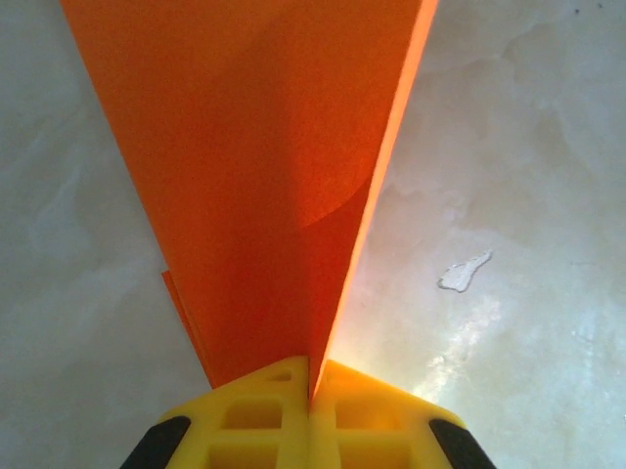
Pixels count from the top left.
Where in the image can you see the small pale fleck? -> (x=465, y=274)
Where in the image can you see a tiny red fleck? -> Not in the image
